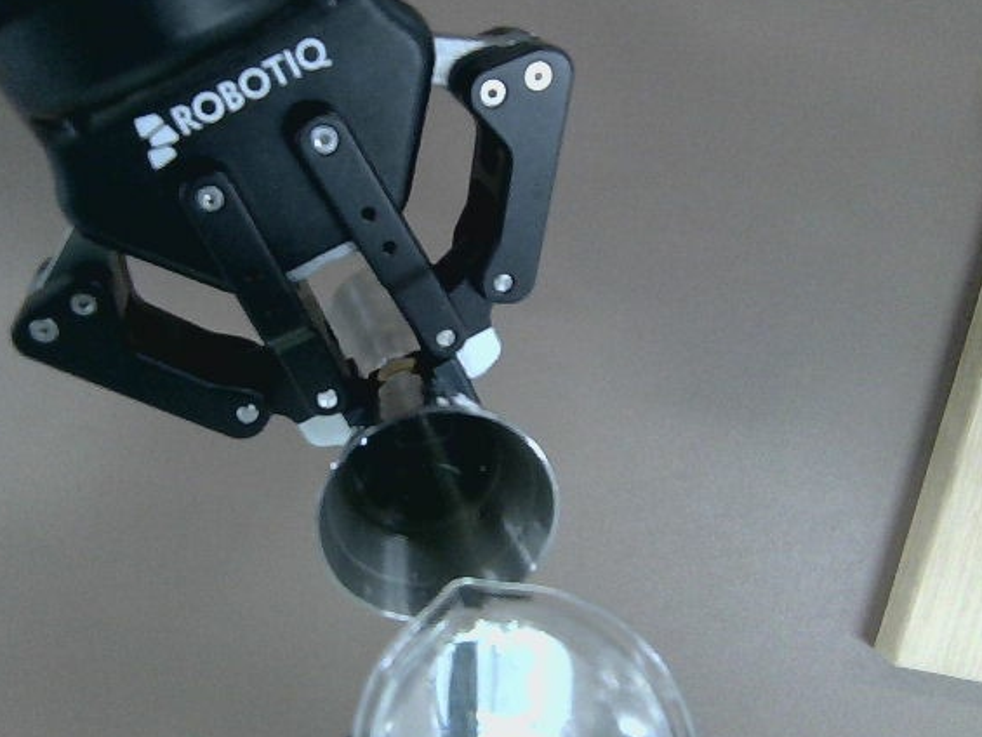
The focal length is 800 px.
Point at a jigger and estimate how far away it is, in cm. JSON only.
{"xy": [437, 504], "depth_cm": 17.5}
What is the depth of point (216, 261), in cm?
16.6
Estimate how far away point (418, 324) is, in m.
0.185
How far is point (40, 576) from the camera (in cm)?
36.1
